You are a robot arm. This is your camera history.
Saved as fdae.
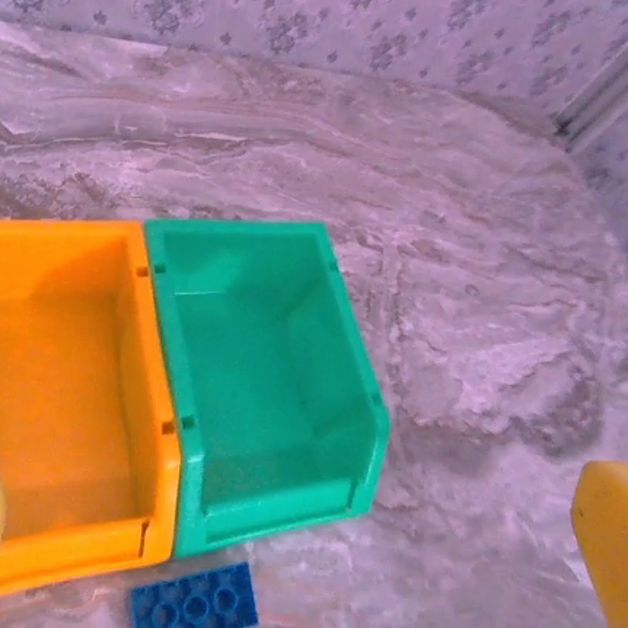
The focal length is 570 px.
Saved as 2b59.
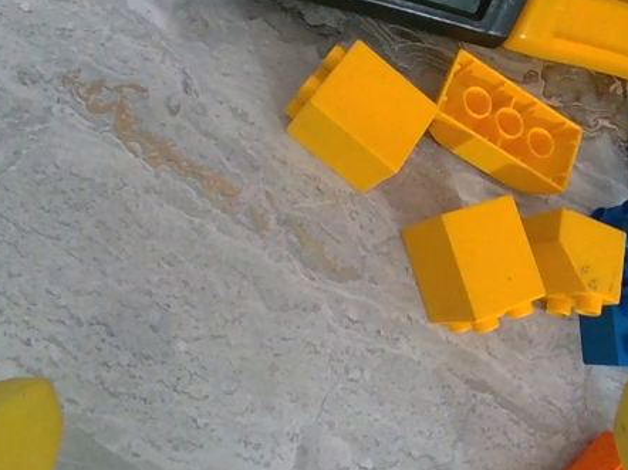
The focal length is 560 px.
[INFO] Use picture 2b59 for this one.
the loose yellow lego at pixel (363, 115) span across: 0.043 meters
